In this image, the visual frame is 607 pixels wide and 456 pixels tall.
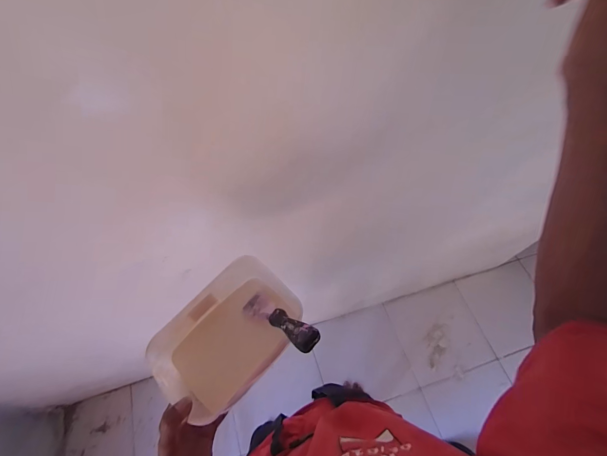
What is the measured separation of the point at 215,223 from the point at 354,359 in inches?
34.33

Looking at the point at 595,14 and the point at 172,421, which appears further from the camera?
the point at 172,421

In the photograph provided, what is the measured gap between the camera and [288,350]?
1.39 metres

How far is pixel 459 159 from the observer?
1033 millimetres

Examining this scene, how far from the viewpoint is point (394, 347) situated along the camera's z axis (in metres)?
1.45

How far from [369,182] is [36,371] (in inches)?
52.76

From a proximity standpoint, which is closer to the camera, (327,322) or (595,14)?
(595,14)

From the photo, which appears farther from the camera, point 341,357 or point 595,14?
point 341,357

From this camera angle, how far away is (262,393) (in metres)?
1.33

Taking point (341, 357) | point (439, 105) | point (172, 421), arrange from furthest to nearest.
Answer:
point (341, 357), point (439, 105), point (172, 421)

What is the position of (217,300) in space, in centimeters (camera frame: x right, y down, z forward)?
(-13.4, 11.4, 48.8)

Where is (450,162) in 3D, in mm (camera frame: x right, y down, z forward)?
(487, -214, 1049)

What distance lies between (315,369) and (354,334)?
23.8 cm

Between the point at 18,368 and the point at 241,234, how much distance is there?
2.741ft

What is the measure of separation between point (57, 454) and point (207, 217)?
3.752 feet

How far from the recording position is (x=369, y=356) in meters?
1.44

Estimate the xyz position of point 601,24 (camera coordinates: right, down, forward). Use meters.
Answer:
(0.216, -0.147, 0.232)

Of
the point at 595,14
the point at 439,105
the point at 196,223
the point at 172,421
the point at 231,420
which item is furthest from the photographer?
the point at 231,420

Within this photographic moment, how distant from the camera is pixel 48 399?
1145mm

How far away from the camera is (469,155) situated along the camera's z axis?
3.321 ft

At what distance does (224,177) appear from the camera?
115.5 centimetres

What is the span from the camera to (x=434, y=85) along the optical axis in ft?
3.24

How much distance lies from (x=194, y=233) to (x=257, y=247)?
0.24 metres
